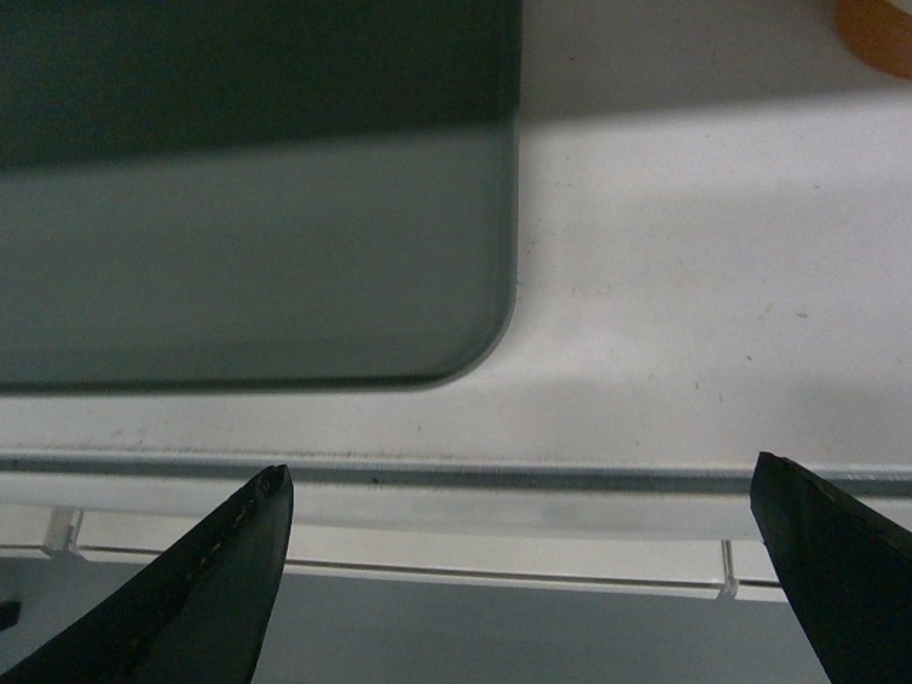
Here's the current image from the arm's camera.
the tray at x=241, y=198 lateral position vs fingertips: Left by 10.2 centimeters.
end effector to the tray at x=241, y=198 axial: 15.1 centimeters.
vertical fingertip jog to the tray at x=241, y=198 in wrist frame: Up by 0.9 centimeters.
